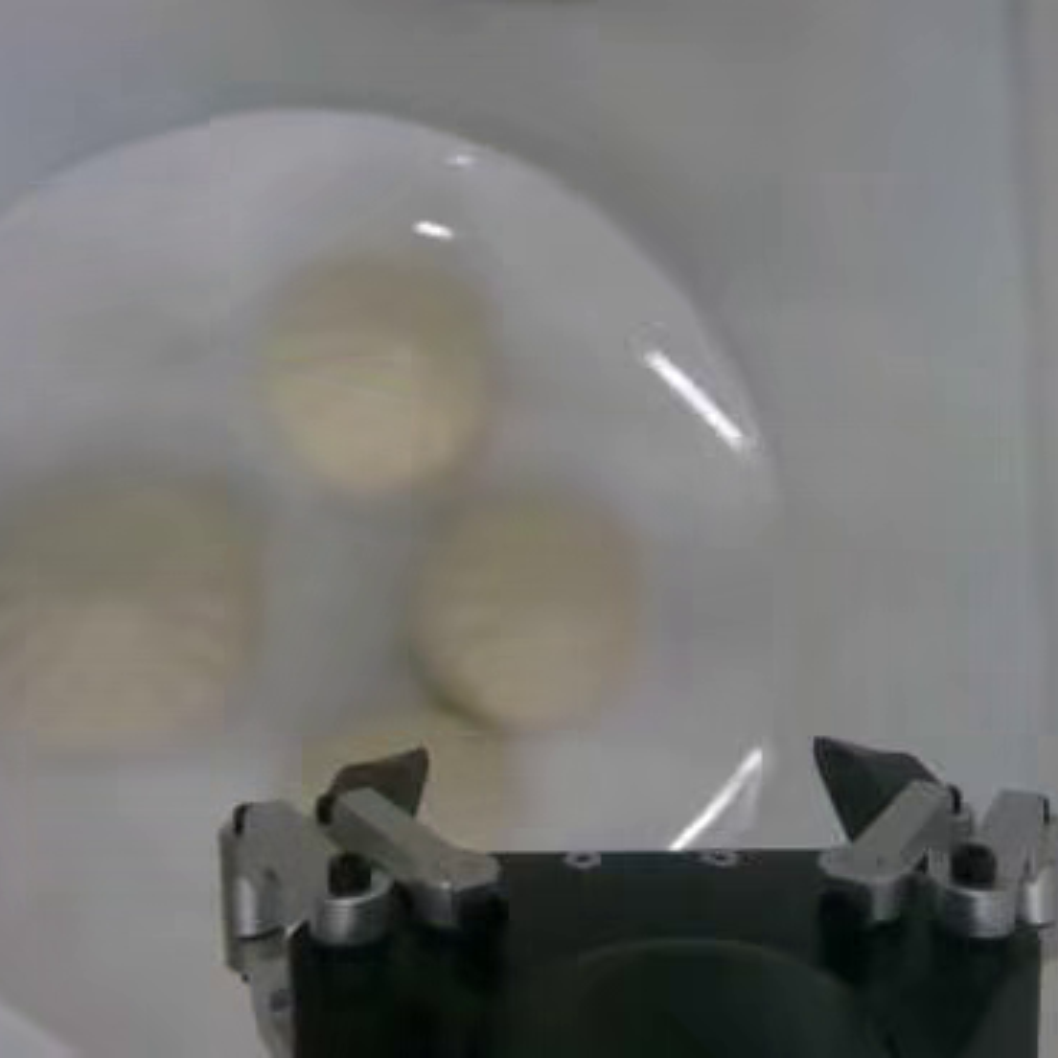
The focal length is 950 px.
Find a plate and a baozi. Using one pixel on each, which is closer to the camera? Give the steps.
Plate: pixel (4, 346), depth ≈ 26.4 cm
Baozi: pixel (524, 608), depth ≈ 34.0 cm
Compare the depths: 26.4 < 34.0
Answer: plate
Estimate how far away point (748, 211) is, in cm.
40.6
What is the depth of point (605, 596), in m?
0.353
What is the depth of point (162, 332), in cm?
29.0
